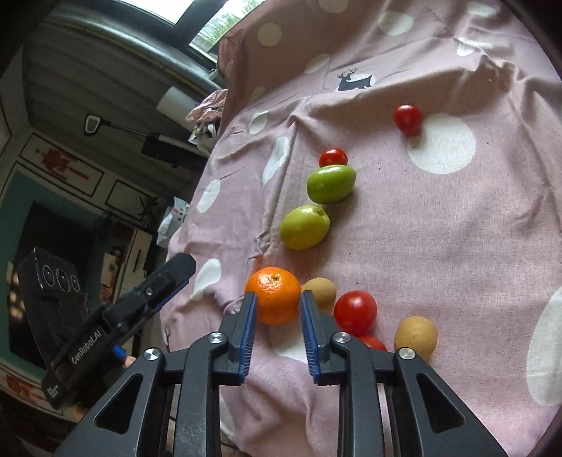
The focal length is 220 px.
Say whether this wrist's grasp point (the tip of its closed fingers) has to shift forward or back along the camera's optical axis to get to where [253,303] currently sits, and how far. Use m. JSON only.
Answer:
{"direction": "back", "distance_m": 0.020}

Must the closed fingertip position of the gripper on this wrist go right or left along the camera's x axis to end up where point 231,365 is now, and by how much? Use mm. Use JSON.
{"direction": "left", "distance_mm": 19}

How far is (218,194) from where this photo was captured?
0.362 metres

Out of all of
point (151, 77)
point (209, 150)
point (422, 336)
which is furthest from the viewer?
point (151, 77)

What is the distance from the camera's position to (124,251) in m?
1.732

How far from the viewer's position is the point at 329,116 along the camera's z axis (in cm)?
20.5

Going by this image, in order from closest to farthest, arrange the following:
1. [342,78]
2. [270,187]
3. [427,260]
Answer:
1. [427,260]
2. [270,187]
3. [342,78]

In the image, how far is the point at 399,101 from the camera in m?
0.153

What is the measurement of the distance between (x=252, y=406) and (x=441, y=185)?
22.1 centimetres

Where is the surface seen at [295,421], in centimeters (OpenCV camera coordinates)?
(1.1, 12.6, 11.3)

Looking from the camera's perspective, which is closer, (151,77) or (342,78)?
(342,78)

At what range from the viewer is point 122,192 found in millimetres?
1803

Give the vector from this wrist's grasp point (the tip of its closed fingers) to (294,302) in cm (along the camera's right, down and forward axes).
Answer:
(0.8, 0.4, 0.9)

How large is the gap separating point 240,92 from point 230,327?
23.83 inches

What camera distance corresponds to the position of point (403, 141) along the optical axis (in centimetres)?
16.0

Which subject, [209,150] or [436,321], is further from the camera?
[209,150]

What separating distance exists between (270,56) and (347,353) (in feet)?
1.944

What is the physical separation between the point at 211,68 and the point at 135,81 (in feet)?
1.563

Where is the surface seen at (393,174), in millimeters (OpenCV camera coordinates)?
(95, -56, 158)

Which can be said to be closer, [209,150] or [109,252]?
[209,150]

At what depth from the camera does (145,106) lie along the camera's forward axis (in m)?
0.993

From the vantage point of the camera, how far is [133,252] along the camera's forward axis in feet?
5.527

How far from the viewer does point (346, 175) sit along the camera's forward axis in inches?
6.56

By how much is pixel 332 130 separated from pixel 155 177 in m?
2.117

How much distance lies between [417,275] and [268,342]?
127 millimetres

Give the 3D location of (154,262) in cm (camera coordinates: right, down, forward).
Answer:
(-119.6, 19.9, 180.8)

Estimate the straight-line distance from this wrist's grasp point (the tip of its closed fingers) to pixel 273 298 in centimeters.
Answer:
0.8
